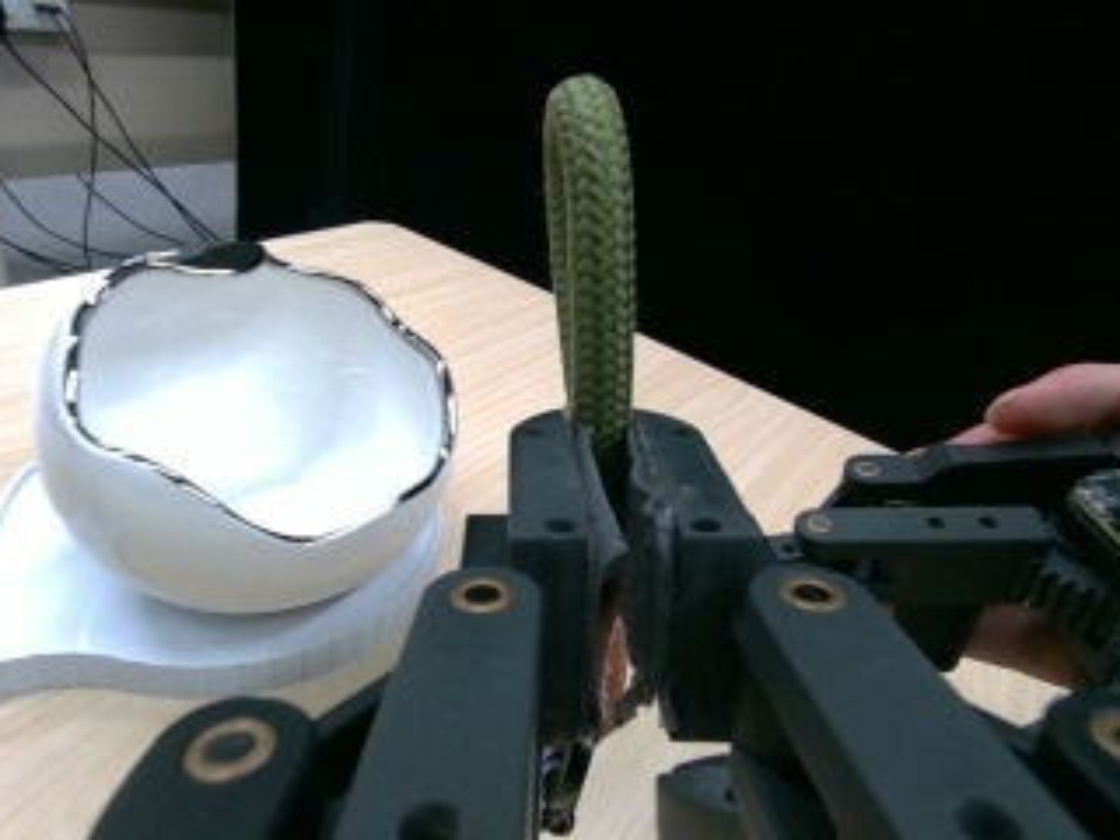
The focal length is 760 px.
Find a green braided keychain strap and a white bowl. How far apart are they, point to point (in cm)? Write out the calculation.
Green braided keychain strap: pixel (586, 155), depth ≈ 9.2 cm
White bowl: pixel (246, 414), depth ≈ 29.9 cm
Offset in the image plane ≈ 12.5 cm
Depth offset = 29.9 − 9.2 = 20.7 cm
Straight-line distance = √(offset in the image plane² + depth offset²) = √(12.5² + 20.7²) = 24.2 cm
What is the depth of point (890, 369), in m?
0.945
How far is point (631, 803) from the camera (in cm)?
24.6
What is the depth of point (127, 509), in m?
0.209
